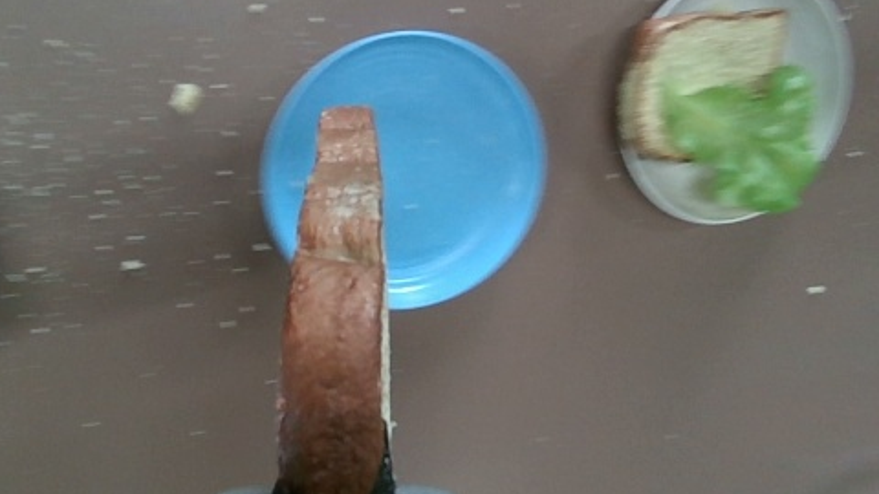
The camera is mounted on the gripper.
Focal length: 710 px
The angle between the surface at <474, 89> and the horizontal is 20°.
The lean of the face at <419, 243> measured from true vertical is 87°.
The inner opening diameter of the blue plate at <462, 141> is 19 centimetres.
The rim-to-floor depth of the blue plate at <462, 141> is 2 centimetres.
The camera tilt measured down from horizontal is 64°.
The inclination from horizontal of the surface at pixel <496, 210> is 24°.
